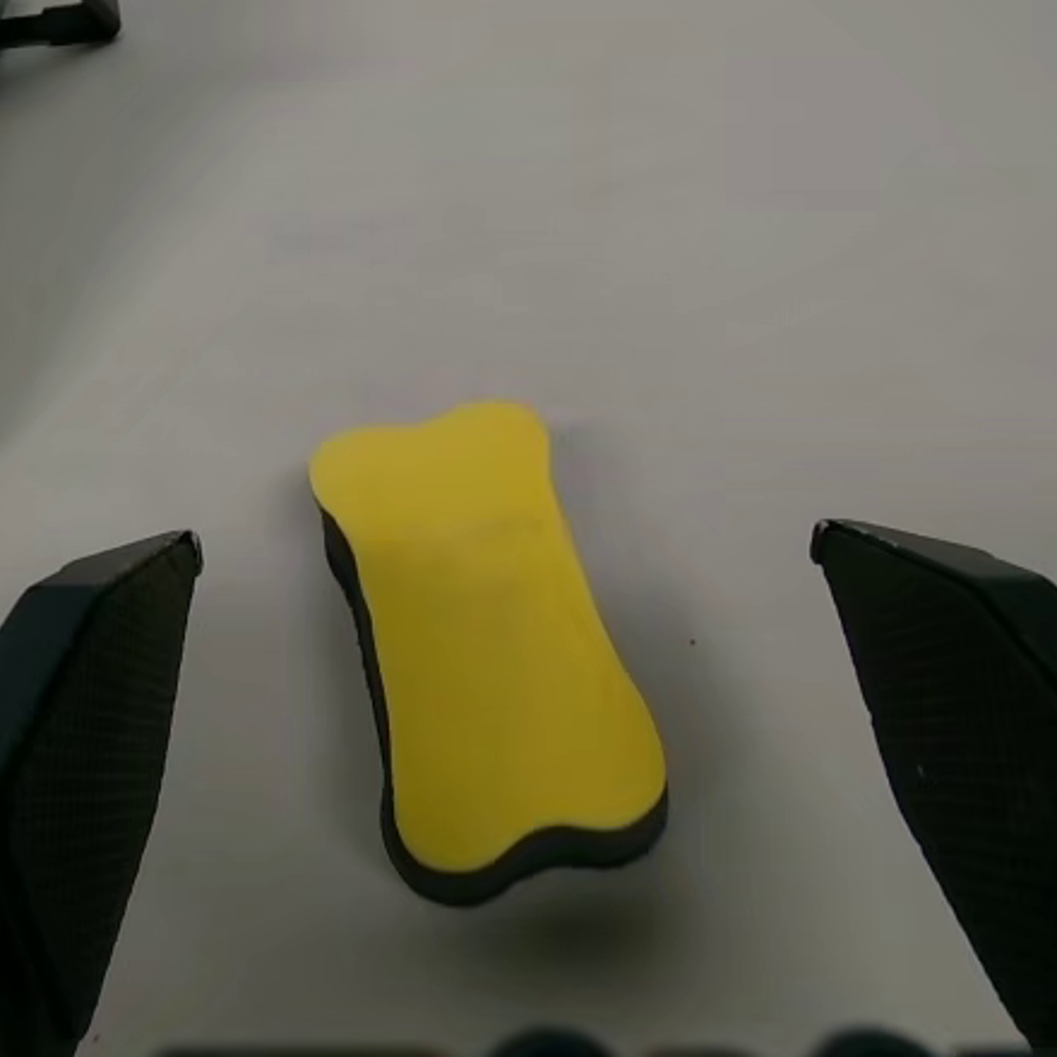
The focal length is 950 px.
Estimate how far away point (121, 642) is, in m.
0.079
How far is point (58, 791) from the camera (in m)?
0.067
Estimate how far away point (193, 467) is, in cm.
16.6
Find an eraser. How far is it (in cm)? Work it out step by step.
Pixel: (476, 637)
Endpoints: (367, 677), (604, 624)
Size in the image = √((604 - 367)² + (677 - 624)²) = 243 px
Actual size ≈ 3.3 cm
Depth = focal length × actual size / size in the image = 950 × 3.3 / 243 = 12.9 cm
